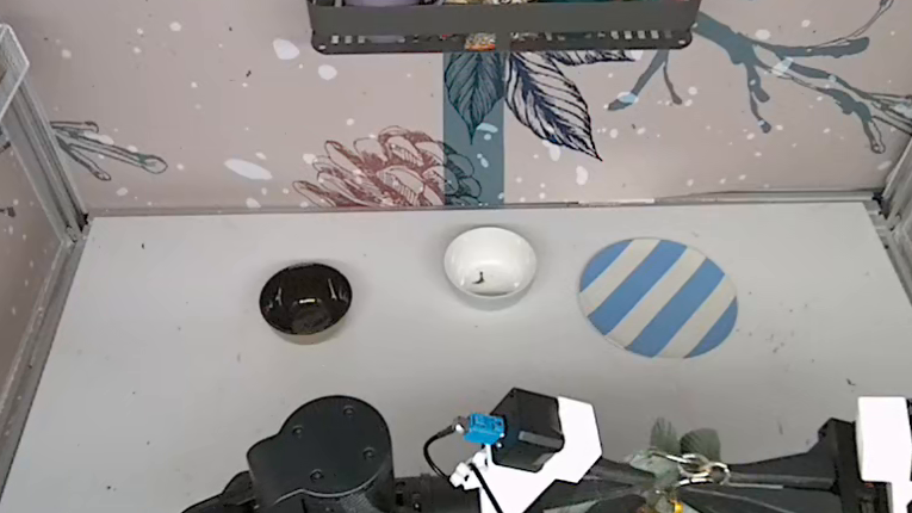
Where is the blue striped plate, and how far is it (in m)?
(656, 297), 1.125 m
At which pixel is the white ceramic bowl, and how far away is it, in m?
(490, 267), 1.137 m
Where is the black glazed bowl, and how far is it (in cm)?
(305, 303), 108.3 cm
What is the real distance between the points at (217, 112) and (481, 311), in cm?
44.1
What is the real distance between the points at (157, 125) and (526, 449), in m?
0.921
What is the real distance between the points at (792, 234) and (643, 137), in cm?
24.6
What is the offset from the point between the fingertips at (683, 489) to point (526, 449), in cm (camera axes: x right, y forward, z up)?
-9.6, -7.4, 3.7
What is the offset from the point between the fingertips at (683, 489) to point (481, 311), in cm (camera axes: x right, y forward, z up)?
-8.5, 60.7, 7.7
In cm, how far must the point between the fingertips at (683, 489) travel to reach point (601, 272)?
68.8
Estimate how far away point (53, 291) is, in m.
1.205
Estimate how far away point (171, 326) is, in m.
1.102
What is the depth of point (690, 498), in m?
0.483
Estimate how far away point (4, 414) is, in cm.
108.2
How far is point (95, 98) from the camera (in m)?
1.131
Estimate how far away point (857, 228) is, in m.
1.218
